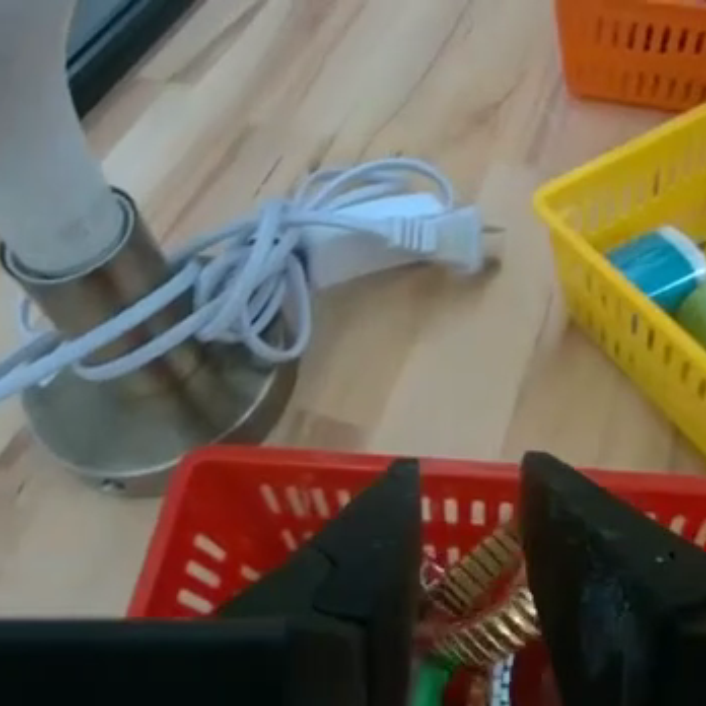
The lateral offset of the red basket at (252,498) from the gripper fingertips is 2.1 in left.
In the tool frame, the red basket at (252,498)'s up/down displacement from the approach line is 1.4 in down.
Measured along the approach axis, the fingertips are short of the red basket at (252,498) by 2.2 in.
